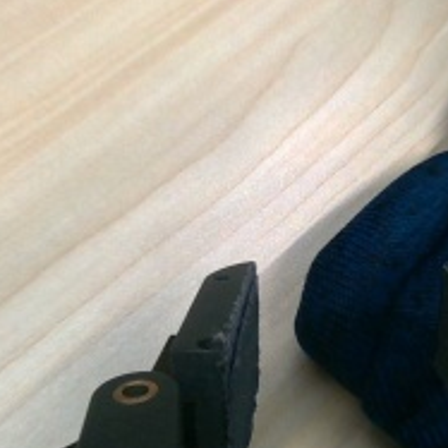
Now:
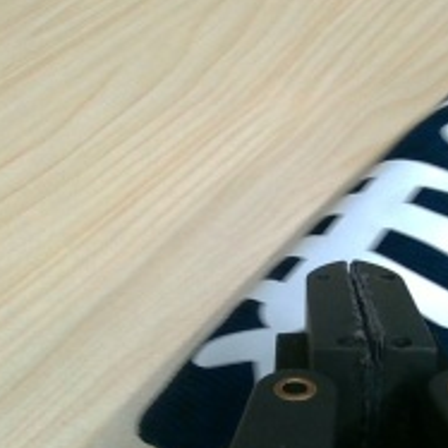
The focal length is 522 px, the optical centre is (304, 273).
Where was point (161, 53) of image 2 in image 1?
[357, 19]
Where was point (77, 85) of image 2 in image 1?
[250, 59]
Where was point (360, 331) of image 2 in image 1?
on the gripper
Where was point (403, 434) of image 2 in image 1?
on the gripper
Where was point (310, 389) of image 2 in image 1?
on the gripper
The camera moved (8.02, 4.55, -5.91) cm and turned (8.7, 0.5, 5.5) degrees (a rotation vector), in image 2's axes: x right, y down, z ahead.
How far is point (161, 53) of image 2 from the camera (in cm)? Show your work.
In image 1: (357, 19)
Lens distortion: small
Corrected for the turn = (357, 19) rotated by (-8.7, -0.5, -5.5) degrees = (330, 108)
Disparity in x = 330 − 161 = 169 px
Pixels from centre = 330 − 304 = 26 px
Depth = (focal length × move right − pixels from centre × move ahead) ÷ disparity = (522 × 8.02 − 26 × (-5.91)) ÷ 169 = (4186.44 − (-153.66)) ÷ 169 = 4340.1 ÷ 169 = 25.7 cm
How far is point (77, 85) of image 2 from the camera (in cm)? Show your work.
In image 1: (250, 59)
Lens distortion: small
Corrected for the turn = (250, 59) rotated by (-8.7, -0.5, -5.5) degrees = (232, 152)
Disparity in x = 232 − 77 = 155 px
Pixels from centre = 232 − 304 = -72 px
Depth = (focal length × move right − pixels from centre × move ahead) ÷ disparity = (522 × 8.02 − (-72) × (-5.91)) ÷ 155 = (4186.44 − 425.52) ÷ 155 = 3760.92 ÷ 155 = 24.3 cm
